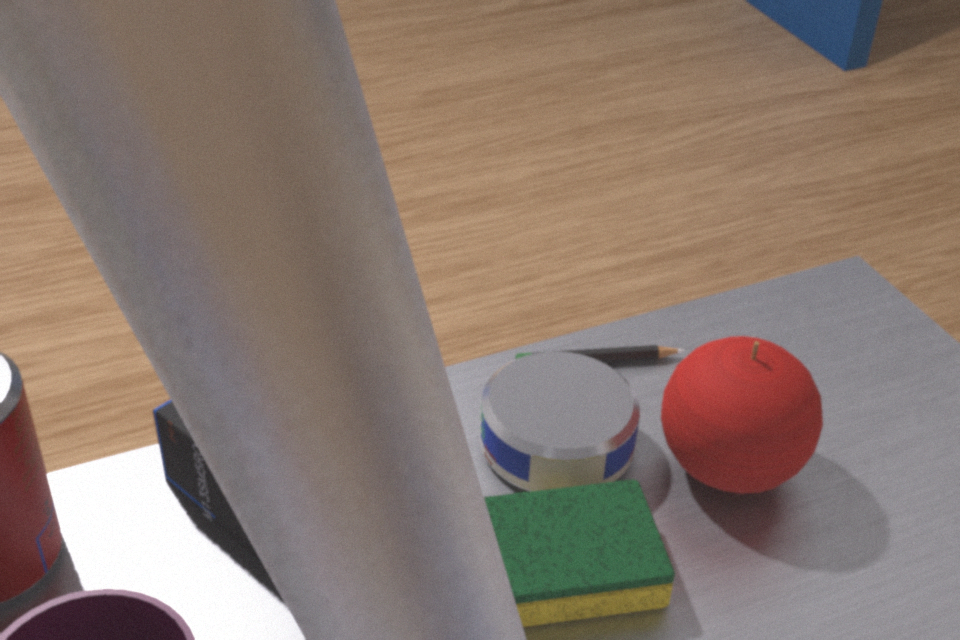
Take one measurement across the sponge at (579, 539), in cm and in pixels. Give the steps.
True span ~ 6.8 cm
Opposite edges: (572, 486), (590, 617)
Span in pixels = sqrt((590 - 572)**2 + (617 - 486)**2) = 132 px
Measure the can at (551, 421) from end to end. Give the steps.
True span ~ 8.3 cm
Opposite edges: (480, 421), (638, 421)
Span in pixels = 638 - 480 = 158 px
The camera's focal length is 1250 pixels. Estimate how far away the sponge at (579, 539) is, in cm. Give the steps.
Depth = focal length * true span / span in pixels = 1250 * 6.8 / 132 = 64.4 cm
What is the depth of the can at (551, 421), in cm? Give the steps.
Depth = focal length * true span / span in pixels = 1250 * 8.3 / 158 = 65.7 cm
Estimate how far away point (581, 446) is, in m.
0.640
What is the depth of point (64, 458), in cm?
169.7
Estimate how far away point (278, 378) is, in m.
0.204
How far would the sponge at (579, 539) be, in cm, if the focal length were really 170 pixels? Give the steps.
Depth = focal length * true span / span in pixels = 170 * 6.8 / 132 = 8.8 cm
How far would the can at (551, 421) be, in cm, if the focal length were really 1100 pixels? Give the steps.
Depth = focal length * true span / span in pixels = 1100 * 8.3 / 158 = 57.8 cm
